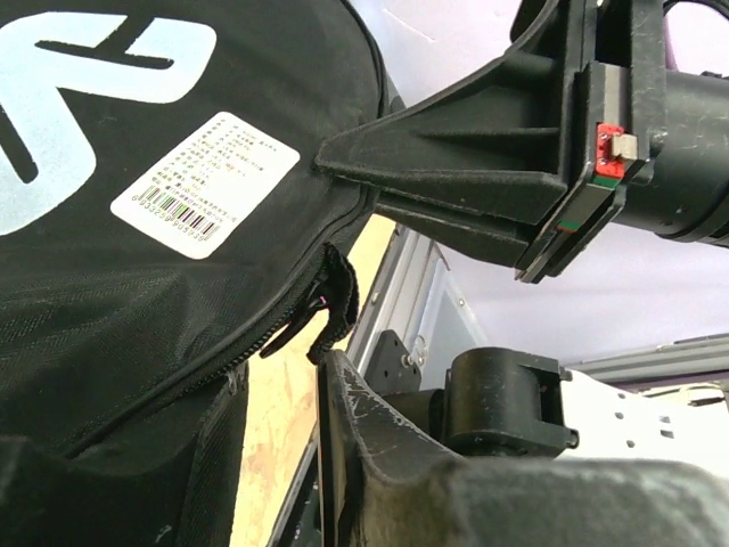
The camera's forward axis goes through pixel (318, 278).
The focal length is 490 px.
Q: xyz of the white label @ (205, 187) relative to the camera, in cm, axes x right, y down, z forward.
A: [-3.6, -2.9, 15.6]
